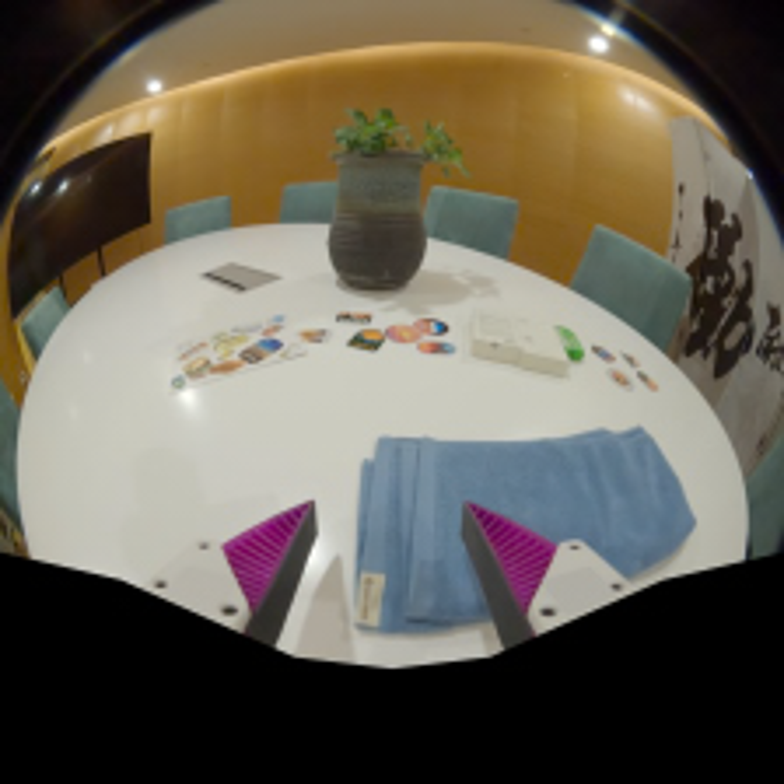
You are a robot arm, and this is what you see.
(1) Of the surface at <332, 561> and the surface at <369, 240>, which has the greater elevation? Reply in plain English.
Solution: The surface at <369, 240> is higher.
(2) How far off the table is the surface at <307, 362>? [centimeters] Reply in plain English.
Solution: It's 0.0 centimeters up.
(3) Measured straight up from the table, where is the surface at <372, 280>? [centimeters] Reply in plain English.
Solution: It's 3.4 centimeters up.
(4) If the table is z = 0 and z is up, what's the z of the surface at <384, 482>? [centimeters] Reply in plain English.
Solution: Its height is 1.8 centimeters.
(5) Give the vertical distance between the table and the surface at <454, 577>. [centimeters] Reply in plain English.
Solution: Its height is 2.6 centimeters.
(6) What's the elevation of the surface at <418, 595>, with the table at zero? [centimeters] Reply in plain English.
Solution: Its height is 2.7 centimeters.
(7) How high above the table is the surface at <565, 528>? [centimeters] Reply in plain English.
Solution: It's 1.6 centimeters up.
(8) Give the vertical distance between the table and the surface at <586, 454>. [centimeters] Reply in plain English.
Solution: Its height is 1.5 centimeters.
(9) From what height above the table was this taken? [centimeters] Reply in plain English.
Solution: The camera is at 23.0 centimeters.
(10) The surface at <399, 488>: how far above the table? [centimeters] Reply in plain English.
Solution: Its height is 1.6 centimeters.
